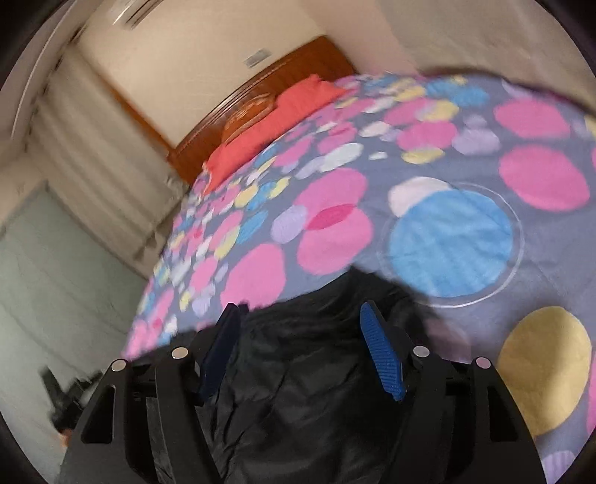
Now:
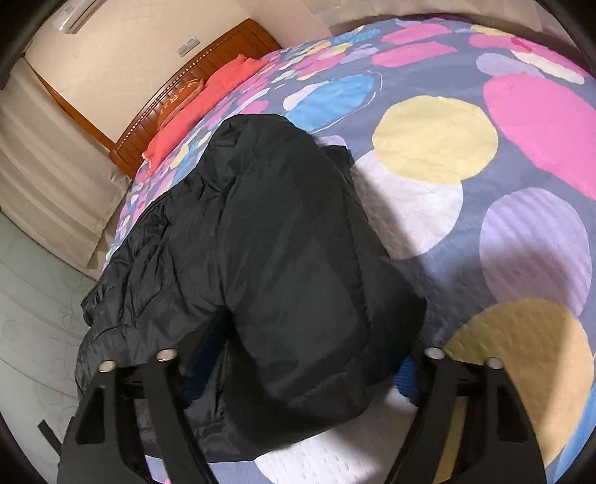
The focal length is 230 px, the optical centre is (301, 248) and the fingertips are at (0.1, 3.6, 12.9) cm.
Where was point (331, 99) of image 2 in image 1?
[460, 239]
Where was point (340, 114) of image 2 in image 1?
[473, 293]
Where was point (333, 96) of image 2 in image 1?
[462, 234]
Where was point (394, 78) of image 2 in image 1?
[536, 244]
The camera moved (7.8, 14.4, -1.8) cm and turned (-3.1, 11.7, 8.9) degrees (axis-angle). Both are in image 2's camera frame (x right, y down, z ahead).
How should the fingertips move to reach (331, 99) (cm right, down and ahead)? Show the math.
Match in image 1: (460, 239)
Lens distortion: too large to triangulate
Depth: about 24.3 cm
Right of the camera: about 3.9 cm
Down from the camera: about -18.9 cm
Offset = (right, down, depth) - fingertips = (3.9, -18.9, 24.3) - (0.1, 3.6, 12.9) = (3.8, -22.5, 11.4) cm
Is that point where the fingertips would close? no
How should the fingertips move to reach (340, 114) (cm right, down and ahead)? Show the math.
Match in image 1: (473, 293)
Lens distortion: too large to triangulate
Depth: about 21.0 cm
Right of the camera: about 4.1 cm
Down from the camera: about -14.2 cm
Offset = (right, down, depth) - fingertips = (4.1, -14.2, 21.0) - (0.1, 3.6, 12.9) = (4.0, -17.8, 8.1) cm
Is that point where the fingertips would close? no
